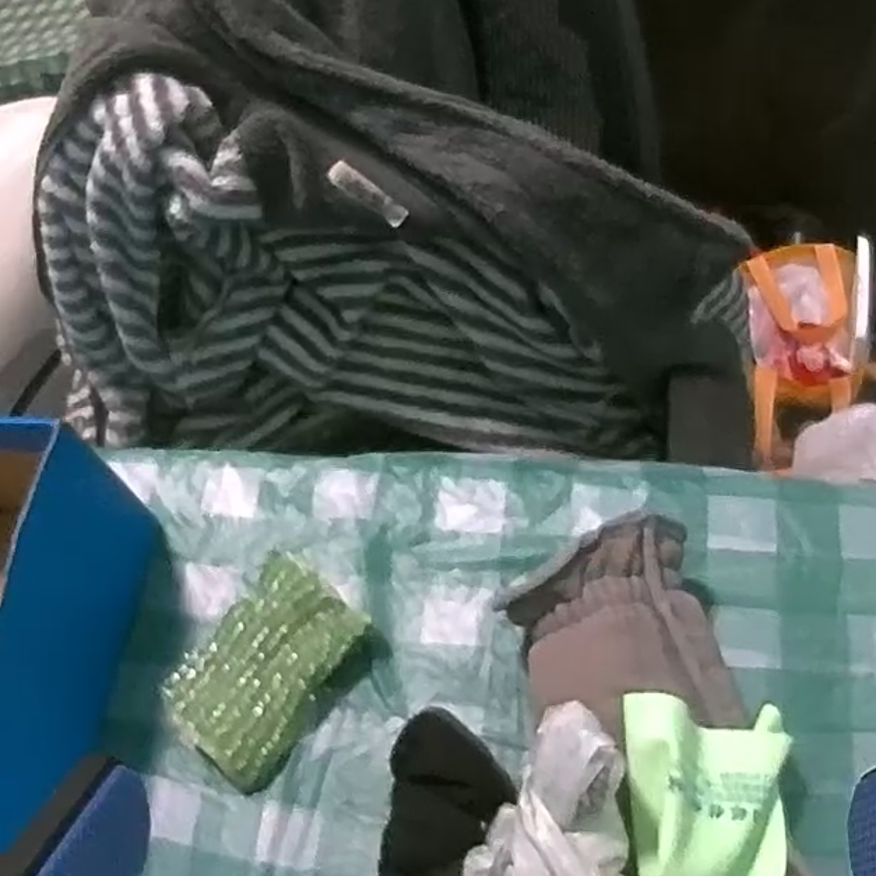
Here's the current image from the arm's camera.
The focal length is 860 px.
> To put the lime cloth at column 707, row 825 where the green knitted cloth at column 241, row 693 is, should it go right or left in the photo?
left
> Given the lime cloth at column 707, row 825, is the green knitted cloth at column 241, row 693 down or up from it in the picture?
up
